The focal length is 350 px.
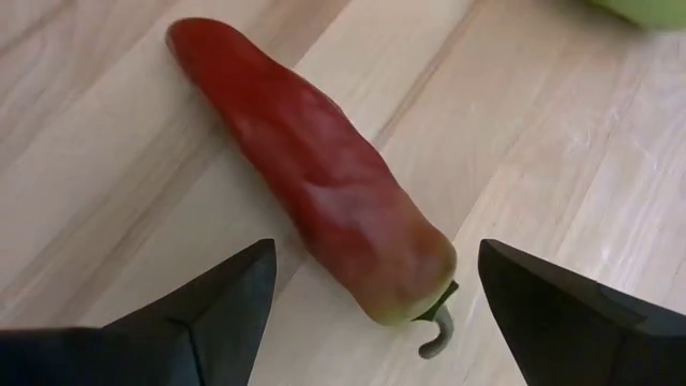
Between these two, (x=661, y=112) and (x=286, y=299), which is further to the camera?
(x=661, y=112)

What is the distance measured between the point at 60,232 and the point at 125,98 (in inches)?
1.86

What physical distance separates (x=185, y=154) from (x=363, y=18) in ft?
0.292

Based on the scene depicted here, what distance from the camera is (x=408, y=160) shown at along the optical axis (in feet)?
0.464

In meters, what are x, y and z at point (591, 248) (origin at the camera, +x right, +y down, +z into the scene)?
(0.115, 0.025, 0.162)

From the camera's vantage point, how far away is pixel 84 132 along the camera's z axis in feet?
0.365

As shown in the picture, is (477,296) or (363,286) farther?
(477,296)

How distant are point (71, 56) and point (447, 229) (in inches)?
5.80

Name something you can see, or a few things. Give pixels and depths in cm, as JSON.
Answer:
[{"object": "red chilli", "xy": [321, 183], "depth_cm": 10.0}]

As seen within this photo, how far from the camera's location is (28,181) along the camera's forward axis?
0.106 m

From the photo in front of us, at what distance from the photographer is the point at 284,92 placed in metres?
0.100

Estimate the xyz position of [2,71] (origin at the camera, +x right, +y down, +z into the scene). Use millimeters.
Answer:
(-107, -38, 107)

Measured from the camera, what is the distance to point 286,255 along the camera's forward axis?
12.4 cm

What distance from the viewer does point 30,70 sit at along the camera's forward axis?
0.109m

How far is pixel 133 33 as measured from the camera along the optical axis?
0.119m

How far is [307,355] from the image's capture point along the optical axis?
12.2 cm

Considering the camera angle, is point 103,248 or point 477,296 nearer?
point 103,248

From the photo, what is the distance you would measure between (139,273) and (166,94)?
6.1 centimetres
